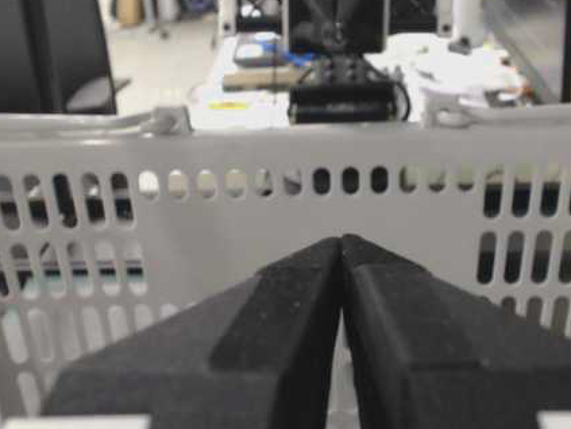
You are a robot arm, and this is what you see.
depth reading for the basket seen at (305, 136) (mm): 381
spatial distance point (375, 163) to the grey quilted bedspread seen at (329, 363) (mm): Not found
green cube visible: N
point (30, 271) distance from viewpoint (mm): 410
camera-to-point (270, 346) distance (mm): 94
